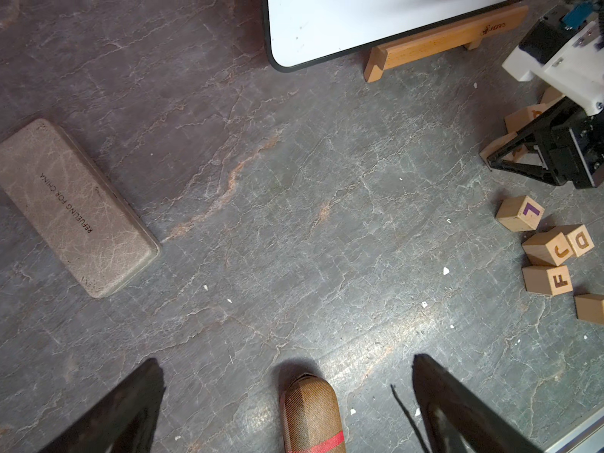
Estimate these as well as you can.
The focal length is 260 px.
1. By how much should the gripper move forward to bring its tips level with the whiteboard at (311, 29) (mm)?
221 millimetres.
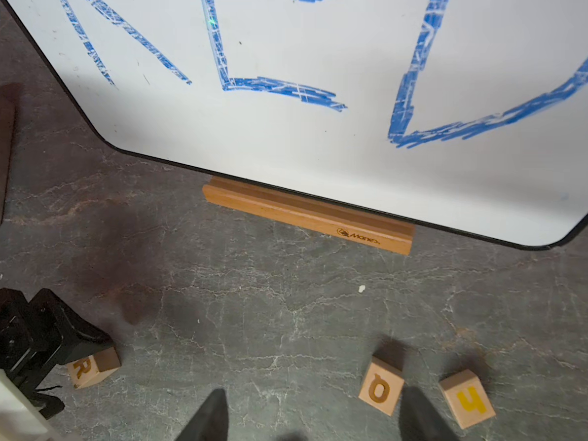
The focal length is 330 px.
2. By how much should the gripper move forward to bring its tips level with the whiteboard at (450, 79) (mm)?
128 millimetres.
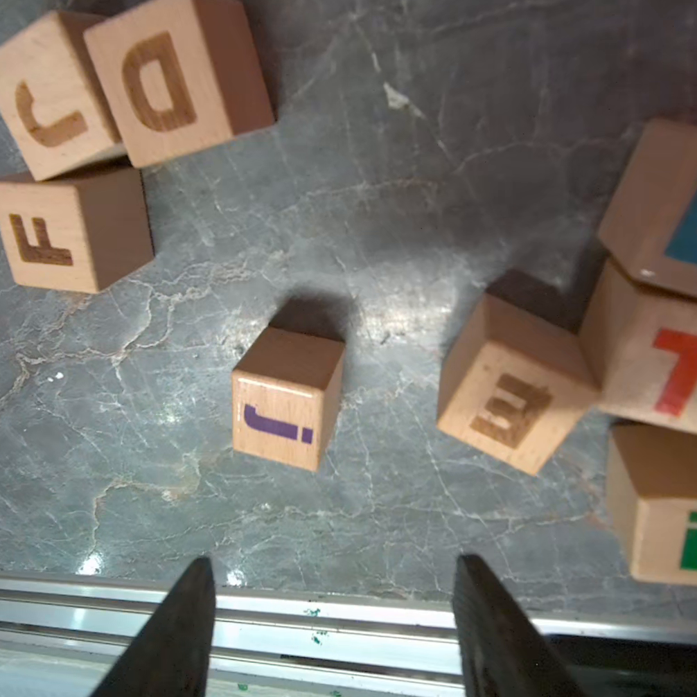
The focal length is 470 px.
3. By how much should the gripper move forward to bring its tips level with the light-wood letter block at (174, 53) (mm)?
57 millimetres.
